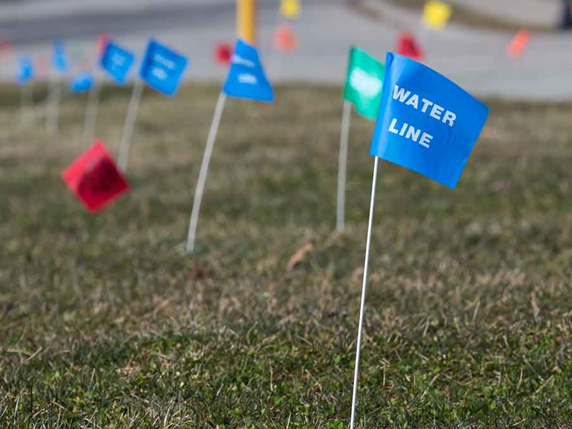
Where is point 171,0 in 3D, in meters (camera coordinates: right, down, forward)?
(-3.27, -6.12, 30.89)

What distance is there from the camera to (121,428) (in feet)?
11.5

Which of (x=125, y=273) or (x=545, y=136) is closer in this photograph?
(x=125, y=273)

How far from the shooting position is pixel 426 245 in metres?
5.94

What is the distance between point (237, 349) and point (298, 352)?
9.4 inches

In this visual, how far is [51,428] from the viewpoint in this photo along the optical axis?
3552 mm

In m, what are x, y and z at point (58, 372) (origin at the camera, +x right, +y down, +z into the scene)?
(-0.85, 0.59, 4.07)

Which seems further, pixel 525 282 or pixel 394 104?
pixel 525 282

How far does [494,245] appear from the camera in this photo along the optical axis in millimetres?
5951

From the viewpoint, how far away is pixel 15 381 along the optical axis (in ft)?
13.1

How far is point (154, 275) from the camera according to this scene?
548 cm

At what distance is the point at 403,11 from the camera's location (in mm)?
27214

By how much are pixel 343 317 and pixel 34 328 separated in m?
1.32

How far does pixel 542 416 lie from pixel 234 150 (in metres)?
6.51

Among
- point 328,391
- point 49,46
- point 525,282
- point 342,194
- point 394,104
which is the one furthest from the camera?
point 49,46

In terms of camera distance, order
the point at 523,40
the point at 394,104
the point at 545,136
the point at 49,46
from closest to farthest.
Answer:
the point at 394,104 → the point at 545,136 → the point at 523,40 → the point at 49,46

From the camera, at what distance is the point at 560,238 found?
236 inches

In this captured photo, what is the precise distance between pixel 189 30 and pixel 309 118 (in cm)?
1330

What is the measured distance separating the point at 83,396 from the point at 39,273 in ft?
6.31

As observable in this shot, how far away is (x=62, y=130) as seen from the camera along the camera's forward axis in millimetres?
12026

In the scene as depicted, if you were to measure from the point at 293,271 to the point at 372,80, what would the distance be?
116 centimetres

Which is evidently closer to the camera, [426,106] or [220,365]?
[426,106]

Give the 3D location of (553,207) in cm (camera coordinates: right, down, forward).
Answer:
(174, -5, 699)
